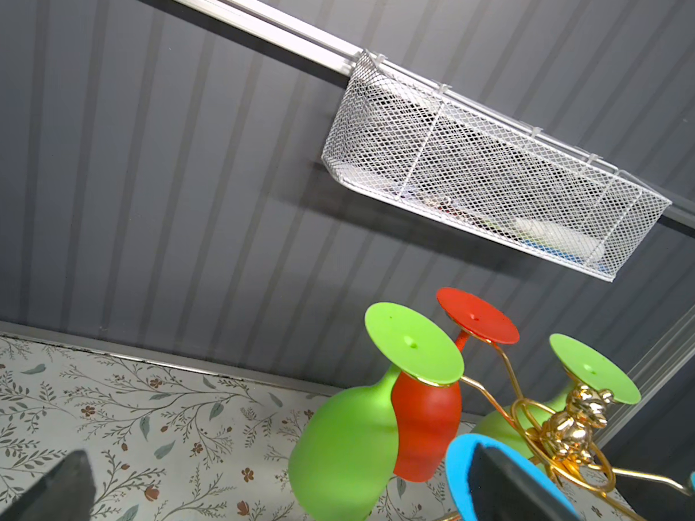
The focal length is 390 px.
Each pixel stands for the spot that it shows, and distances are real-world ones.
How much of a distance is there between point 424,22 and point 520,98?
166mm

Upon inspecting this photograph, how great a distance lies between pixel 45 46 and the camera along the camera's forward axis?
363 millimetres

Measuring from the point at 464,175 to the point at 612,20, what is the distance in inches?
11.25

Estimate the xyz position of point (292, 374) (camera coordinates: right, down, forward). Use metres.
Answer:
(-0.101, 0.188, 0.680)

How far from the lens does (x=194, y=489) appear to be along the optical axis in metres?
0.430

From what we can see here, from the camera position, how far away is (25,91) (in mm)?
376

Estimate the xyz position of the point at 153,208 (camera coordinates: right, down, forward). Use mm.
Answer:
(-259, -64, 478)

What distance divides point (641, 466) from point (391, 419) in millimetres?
796

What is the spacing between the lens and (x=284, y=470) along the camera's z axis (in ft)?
1.668

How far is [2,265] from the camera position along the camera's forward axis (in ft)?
1.498

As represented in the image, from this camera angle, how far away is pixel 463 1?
1.516ft

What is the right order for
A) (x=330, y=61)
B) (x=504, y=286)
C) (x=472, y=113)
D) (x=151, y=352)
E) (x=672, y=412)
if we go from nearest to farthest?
(x=472, y=113) → (x=330, y=61) → (x=151, y=352) → (x=504, y=286) → (x=672, y=412)

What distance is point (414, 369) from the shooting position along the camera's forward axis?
268 millimetres

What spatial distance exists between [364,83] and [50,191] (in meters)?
0.405

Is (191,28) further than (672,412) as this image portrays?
No

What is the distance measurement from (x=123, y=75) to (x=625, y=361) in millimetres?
992

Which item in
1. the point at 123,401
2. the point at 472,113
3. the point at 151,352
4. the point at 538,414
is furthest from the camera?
the point at 151,352

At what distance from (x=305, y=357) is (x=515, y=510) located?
0.603 m

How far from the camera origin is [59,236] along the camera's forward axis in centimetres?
46.1

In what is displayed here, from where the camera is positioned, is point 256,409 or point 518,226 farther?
point 256,409

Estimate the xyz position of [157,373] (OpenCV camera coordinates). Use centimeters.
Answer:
(-27.8, 15.6, 52.9)

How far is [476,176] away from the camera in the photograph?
1.412ft

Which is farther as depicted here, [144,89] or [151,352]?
[151,352]
